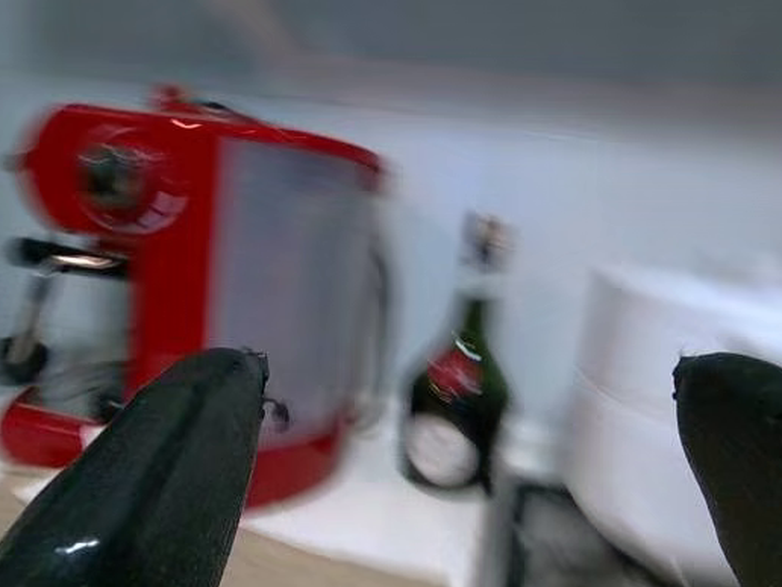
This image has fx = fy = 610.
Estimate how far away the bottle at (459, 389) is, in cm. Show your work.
Physical span ≈ 23.3 cm
Endpoints: (439, 488), (496, 219)
Apparent span = √((496 − 439)² + (488 − 219)²) = 275 px
Depth = focal length × physical span ÷ apparent span = 610 × 23.3 ÷ 275 = 51.7 cm
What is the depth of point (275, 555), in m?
0.397
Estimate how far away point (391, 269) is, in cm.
62.2
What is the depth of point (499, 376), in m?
0.524
